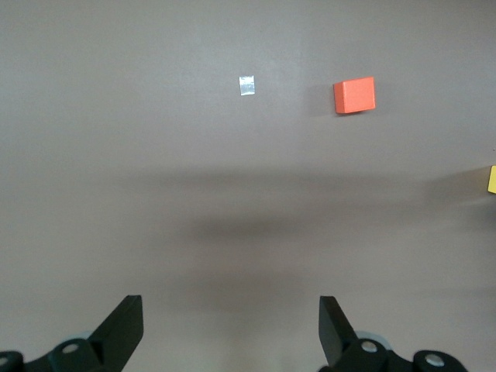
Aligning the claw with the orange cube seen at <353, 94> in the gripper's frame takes 17.1 centimeters to the right and 18.2 centimeters up.
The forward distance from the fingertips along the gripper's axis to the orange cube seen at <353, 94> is 31.9 centimeters.
